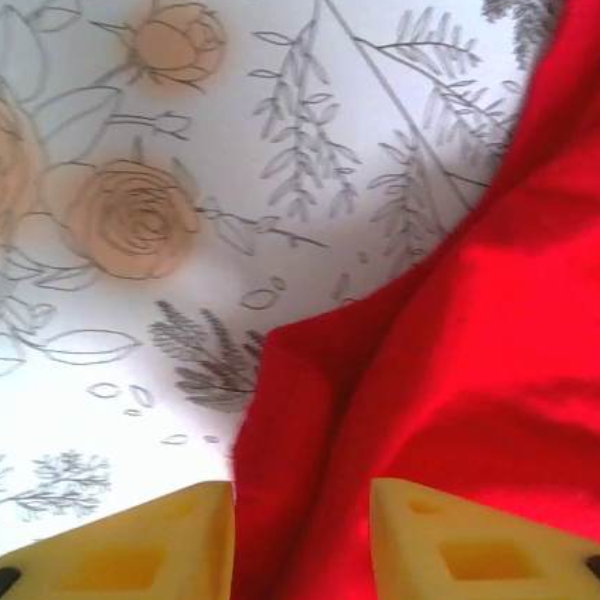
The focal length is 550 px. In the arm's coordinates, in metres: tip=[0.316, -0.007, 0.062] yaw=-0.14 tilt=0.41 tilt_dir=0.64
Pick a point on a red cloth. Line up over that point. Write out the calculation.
Red cloth: pixel (546, 372)
Spot straight below the gripper: (246, 412)
Offset right in the image ≈ 0.089 m
Offset up in the image ≈ 0.001 m
Image right, in the arm's axes = (cos(yaw), sin(yaw)) = (cos(-0.14), sin(-0.14)) = (0.990, -0.140)
Image up, in the arm's axes = (-sin(yaw), cos(yaw)) = (0.140, 0.990)
Move = offset right * image right + offset up * image up = 0.089 * (0.990, -0.140) + 0.001 * (0.140, 0.990) = (0.088, -0.011) m
Goal = tip + move = (0.316, -0.007) + (0.088, -0.011) = (0.404, -0.018) m
Distance to move = sqrt(0.088^2 + (-0.011)^2) = 0.089 m
Already lined up (within 0.02 m)? 0.089 >= 0.02, so no
